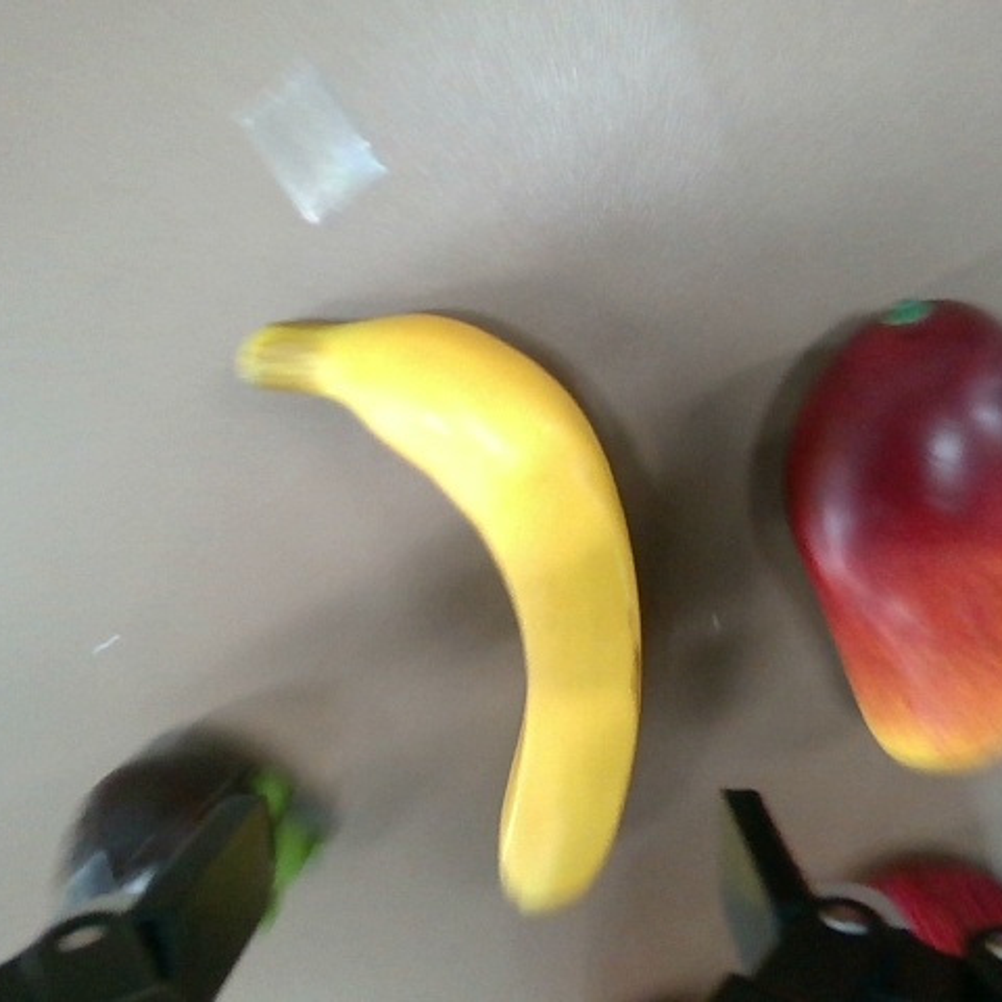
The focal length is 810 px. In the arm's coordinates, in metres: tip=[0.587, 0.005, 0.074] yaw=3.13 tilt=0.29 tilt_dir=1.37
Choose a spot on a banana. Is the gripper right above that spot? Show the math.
Banana: at (543, 564)
Where the gripper would land: (519, 674)
Offset right in the picture ≈ 0.008 m
Offset up in the picture ≈ 0.033 m
Picture right, in the arm's axes = (cos(yaw), sin(yaw)) = (cos(3.13), sin(3.13)) = (-1.000, 0.012)
Picture up, in the arm's axes = (-sin(yaw), cos(yaw)) = (-0.012, -1.000)
Move = offset right × picture right + offset up × picture up = 0.008 × (-1.000, 0.012) + 0.033 × (-0.012, -1.000) = (-0.008, -0.033) m
Target = tip + move = (0.587, 0.005) + (-0.008, -0.033) = (0.579, -0.028) m
Distance to move = √((-0.008)² + (-0.033)²) = 0.034 m
Lined up (within 0.02 m)? 0.034 ≥ 0.02, so no
